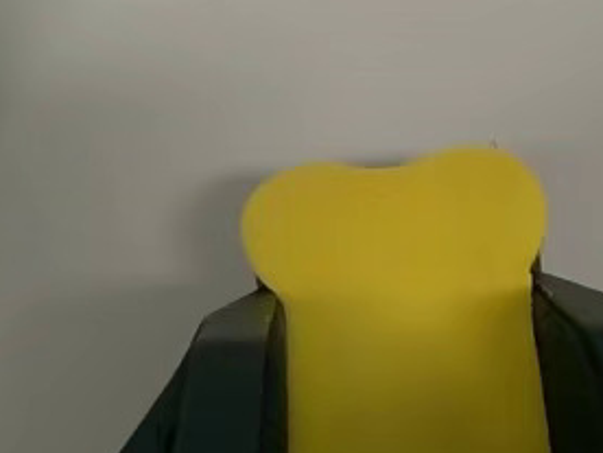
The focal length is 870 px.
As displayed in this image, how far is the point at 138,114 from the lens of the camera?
107mm

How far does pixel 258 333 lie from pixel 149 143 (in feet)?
0.121

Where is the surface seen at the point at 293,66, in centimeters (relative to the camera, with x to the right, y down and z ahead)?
(-0.1, -2.0, 10.9)

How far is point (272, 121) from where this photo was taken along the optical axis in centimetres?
10.8

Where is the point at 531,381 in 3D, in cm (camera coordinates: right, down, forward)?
(2.4, 1.6, 8.7)

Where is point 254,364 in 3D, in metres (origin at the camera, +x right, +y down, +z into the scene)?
(-0.004, 0.012, 0.075)

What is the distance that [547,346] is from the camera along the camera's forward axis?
86 mm

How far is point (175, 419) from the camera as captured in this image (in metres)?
0.072

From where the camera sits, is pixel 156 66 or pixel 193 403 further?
pixel 156 66

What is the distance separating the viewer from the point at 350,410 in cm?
8.7

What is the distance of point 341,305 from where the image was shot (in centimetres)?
9.1

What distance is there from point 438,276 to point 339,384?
1.6 cm

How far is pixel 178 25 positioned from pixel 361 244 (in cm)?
3.7

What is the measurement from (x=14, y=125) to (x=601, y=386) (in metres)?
0.073

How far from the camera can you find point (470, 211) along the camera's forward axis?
0.095 metres

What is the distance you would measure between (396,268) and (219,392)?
0.029m

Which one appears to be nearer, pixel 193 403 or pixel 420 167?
pixel 193 403

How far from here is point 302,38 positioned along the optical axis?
4.29 inches

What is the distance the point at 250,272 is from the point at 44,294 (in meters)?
0.025

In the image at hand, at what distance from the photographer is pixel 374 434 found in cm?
8.6
